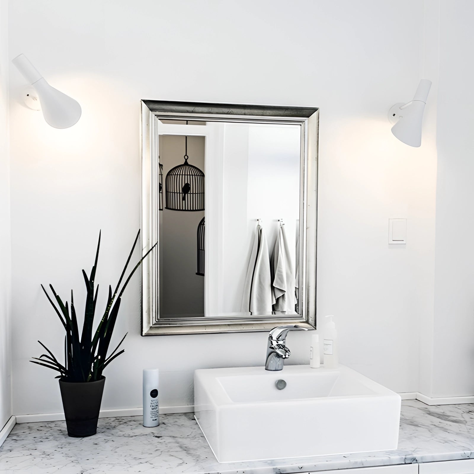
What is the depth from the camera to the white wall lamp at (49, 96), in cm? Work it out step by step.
Edge pixels: (12, 59), (79, 119)
True span across the view ≈ 24.8 cm
Span in the image = √((79 - 12)² + (119 - 59)²) = 90 px
Focal length ≈ 490 px
Distance from the camera = focal length · true span / span in the image = 490 · 24.8 / 90 = 135.0 cm
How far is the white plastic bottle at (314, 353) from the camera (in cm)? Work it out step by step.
Edge pixels: (315, 334), (314, 368)
True span across the view ≈ 10.8 cm
Span in the image = √((315 - 314)² + (368 - 334)²) = 34 px
Distance from the camera = focal length · true span / span in the image = 490 · 10.8 / 34 = 155.6 cm
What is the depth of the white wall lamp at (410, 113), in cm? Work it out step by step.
Edge pixels: (422, 79), (411, 146)
True span across the view ≈ 21.3 cm
Span in the image = √((422 - 411)² + (146 - 79)²) = 68 px
Distance from the camera = focal length · true span / span in the image = 490 · 21.3 / 68 = 153.5 cm
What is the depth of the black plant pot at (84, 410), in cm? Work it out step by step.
Edge pixels: (82, 382), (82, 437)
True span across the view ≈ 14.9 cm
Span in the image = 437 - 382 = 55 px
Distance from the camera = focal length · true span / span in the image = 490 · 14.9 / 55 = 132.7 cm
